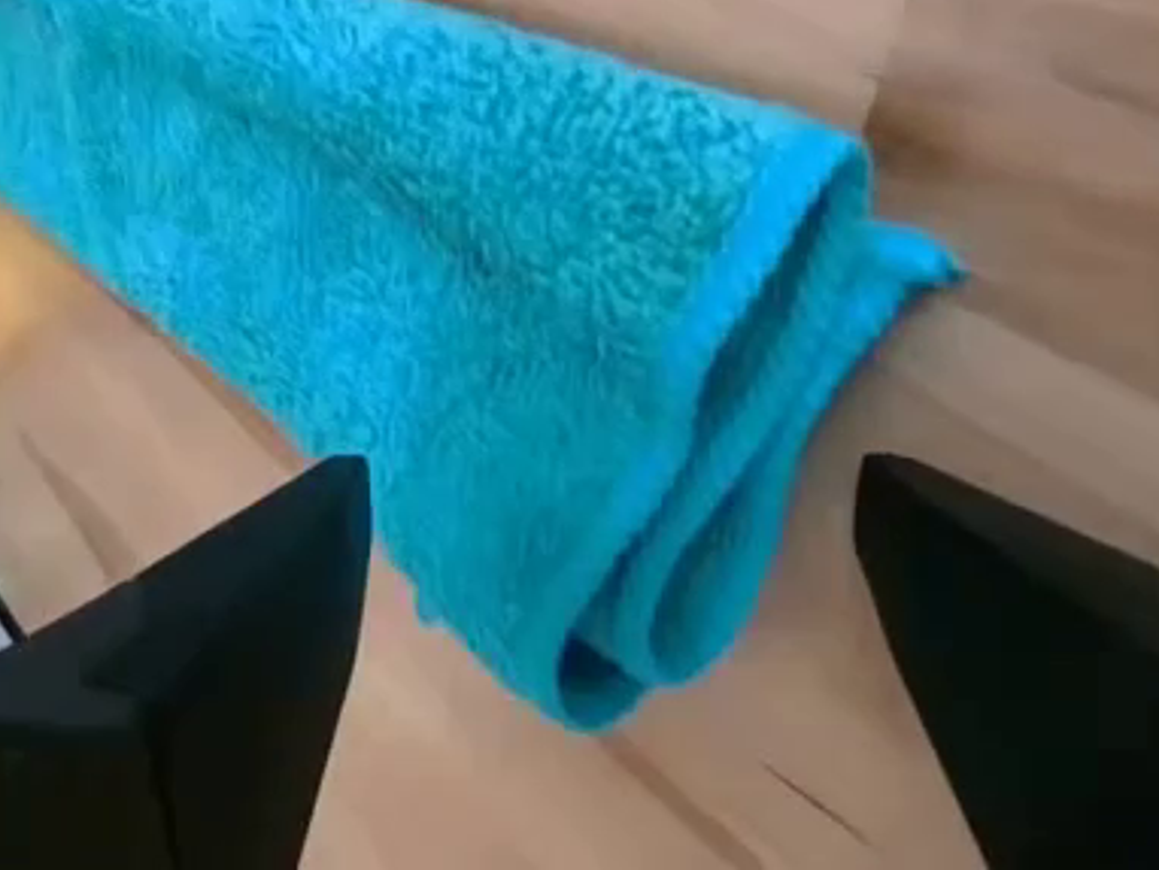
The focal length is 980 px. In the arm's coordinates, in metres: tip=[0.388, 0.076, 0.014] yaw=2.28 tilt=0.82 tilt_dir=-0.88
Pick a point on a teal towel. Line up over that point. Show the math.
Teal towel: at (526, 262)
Going straight down, the gripper lands at: (632, 497)
Gap right in the picture ≈ -0.016 m
Gap up in the picture ≈ 0.024 m
Picture right, in the arm's axes = (cos(yaw), sin(yaw)) = (cos(2.28), sin(2.28)) = (-0.651, 0.759)
Picture up, in the arm's axes = (-sin(yaw), cos(yaw)) = (-0.759, -0.651)
Move = gap right × picture right + gap up × picture up = -0.016 × (-0.651, 0.759) + 0.024 × (-0.759, -0.651) = (-0.008, -0.028) m
New position = tip + move = (0.388, 0.076) + (-0.008, -0.028) = (0.380, 0.048) m
Distance to move = √((-0.008)² + (-0.028)²) = 0.029 m
Lined up to begin with (within 0.02 m)? 0.029 ≥ 0.02, so no
